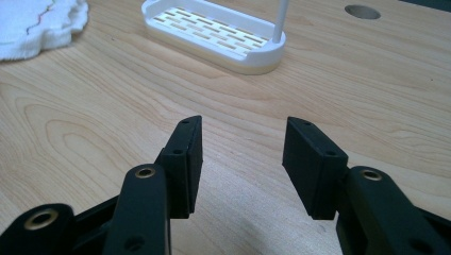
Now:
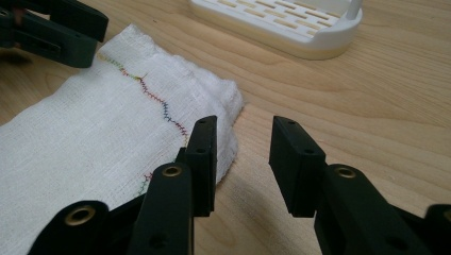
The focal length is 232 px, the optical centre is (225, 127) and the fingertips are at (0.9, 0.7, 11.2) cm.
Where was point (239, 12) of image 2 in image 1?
[188, 34]
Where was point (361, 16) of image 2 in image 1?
[284, 40]
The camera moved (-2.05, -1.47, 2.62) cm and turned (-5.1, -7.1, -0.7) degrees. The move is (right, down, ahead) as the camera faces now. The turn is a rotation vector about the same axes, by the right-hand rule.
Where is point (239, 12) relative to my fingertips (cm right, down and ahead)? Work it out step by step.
In image 1: (188, 34)
Lens distortion: small
Corrected for the turn = (188, 34) rotated by (5.1, 7.1, 0.7) degrees = (217, 10)
Parallax in x = 217 - 239 = -22 px
Pixels from centre = 217 - 225 = -8 px
Depth = (focal length × move right - pixels from centre × move ahead) / parallax = (232 × (-2.05) - (-8) × 2.62) / (-22) = (-475.6 - (-20.96)) / (-22) = -454.64 / (-22) = 20.7 cm
Right of the camera = (x - centre x) × depth / focal length = (239 - 225) × 20.7 / 232 = 1.2 cm
Down from the camera = (y - centre y) × depth / focal length = (12 - 127) × 20.7 / 232 = -10.3 cm
Offset = (right, down, depth) - fingertips = (1.2, -10.3, 20.7) - (0.9, 0.7, 11.2) = (0.3, -11.0, 9.5) cm
Between the fingers? no
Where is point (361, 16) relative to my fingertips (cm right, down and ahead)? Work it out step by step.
In image 1: (284, 40)
Lens distortion: small
Corrected for the turn = (284, 40) rotated by (5.1, 7.1, 0.7) degrees = (320, 12)
Parallax in x = 320 - 361 = -41 px
Pixels from centre = 320 - 225 = 95 px
Depth = (focal length × move right - pixels from centre × move ahead) / parallax = (232 × (-2.05) - 95 × 2.62) / (-41) = (-475.6 - 248.9) / (-41) = -724.5 / (-41) = 17.7 cm
Right of the camera ≈ 10.5 cm
Down from the camera ≈ -8.6 cm
Offset = (right, down, depth) - fingertips = (10.5, -8.6, 17.7) - (0.9, 0.7, 11.2) = (9.6, -9.3, 6.5) cm
Between the fingers? no
